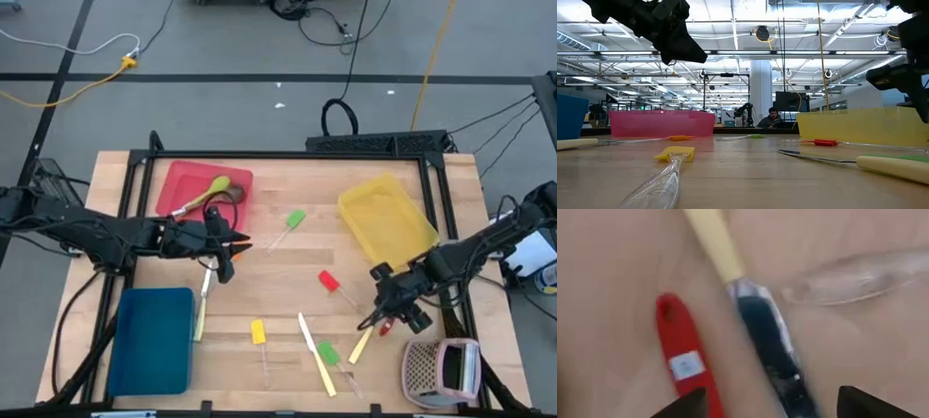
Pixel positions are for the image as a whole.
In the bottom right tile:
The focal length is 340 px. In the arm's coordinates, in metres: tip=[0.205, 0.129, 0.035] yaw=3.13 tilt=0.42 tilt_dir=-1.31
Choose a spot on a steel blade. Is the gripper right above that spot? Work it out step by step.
Steel blade: at (763, 351)
Going straight down, the gripper lands at: (774, 388)
Gap right in the picture ≈ -0.005 m
Gap up in the picture ≈ 0.016 m
Picture right, in the arm's axes = (cos(yaw), sin(yaw)) = (cos(3.13), sin(3.13)) = (-1.000, 0.012)
Picture up, in the arm's axes = (-sin(yaw), cos(yaw)) = (-0.012, -1.000)
Move = gap right × picture right + gap up × picture up = -0.005 × (-1.000, 0.012) + 0.016 × (-0.012, -1.000) = (0.005, -0.016) m
New position = tip + move = (0.205, 0.129) + (0.005, -0.016) = (0.210, 0.113) m
Length of the move = √(0.005² + (-0.016)²) = 0.017 m
Lined up (within 0.02 m)? 0.017 < 0.02, so yes
